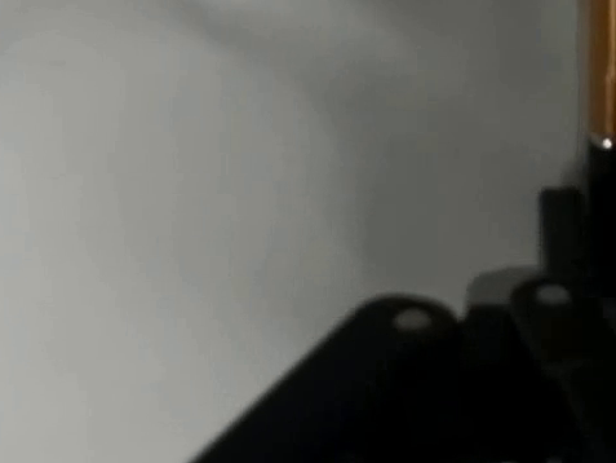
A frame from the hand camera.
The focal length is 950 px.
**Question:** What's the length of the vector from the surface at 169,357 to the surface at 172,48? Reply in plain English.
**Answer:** They're about 6.1 centimeters apart.

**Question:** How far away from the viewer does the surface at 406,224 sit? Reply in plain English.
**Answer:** I'd estimate 17.4 centimeters.

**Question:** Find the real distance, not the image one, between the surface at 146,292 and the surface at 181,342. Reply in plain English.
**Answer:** Looks like 1.2 centimeters.

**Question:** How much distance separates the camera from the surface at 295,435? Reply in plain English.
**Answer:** That's 10.3 centimeters.

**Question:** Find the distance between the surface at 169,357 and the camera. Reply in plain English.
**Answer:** Roughly 19.5 centimeters from the viewpoint.

